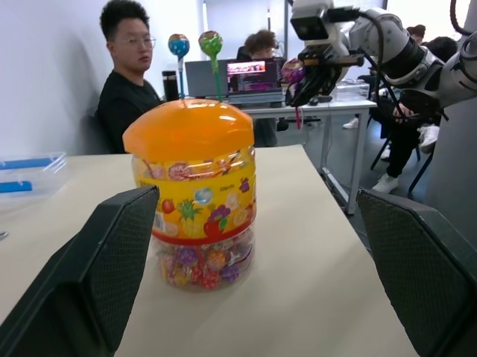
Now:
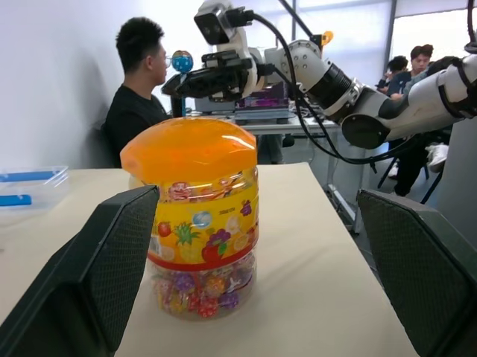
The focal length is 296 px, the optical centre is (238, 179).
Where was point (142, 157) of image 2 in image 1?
[145, 138]
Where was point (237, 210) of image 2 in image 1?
[236, 187]
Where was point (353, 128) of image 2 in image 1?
moved
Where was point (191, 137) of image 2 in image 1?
[191, 118]
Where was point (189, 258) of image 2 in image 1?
[192, 233]
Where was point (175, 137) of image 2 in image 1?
[176, 119]
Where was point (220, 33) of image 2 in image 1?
moved
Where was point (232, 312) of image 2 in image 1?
[232, 283]
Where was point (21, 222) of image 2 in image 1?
[23, 207]
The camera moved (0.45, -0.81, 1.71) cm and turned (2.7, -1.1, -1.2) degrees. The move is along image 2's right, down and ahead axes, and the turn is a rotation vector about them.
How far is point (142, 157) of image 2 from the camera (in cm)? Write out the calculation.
Match in image 1: (145, 138)
Lens distortion: small
Without the rotation = (145, 138) rotated by (-2.7, 1.1, 1.2) degrees = (152, 150)
Parallax in x = 152 - 142 = 10 px
Pixels from centre = 152 - 238 = -86 px
Depth = (focal length × move right - pixels from centre × move ahead) / parallax = (296 × 0.45 - (-86) × 1.71) / 10 = (133.2 - (-147.06)) / 10 = 280.26 / 10 = 28.0 cm
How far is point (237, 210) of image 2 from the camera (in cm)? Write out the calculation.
Match in image 1: (236, 187)
Lens distortion: small
Without the rotation = (236, 187) rotated by (-2.7, 1.1, 1.2) degrees = (241, 201)
Parallax in y = 201 - 210 = -9 px, too small to triangulate
Depth by eye ≈ 30.6 cm
